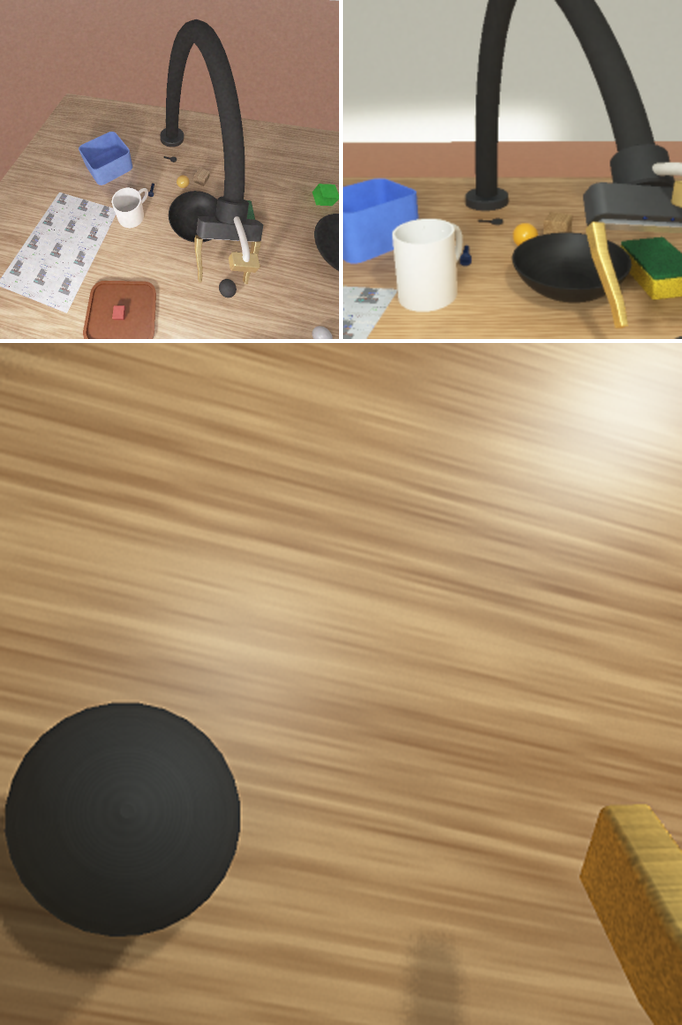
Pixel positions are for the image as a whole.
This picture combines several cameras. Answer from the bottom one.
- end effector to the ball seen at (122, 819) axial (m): 0.012
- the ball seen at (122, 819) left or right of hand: left
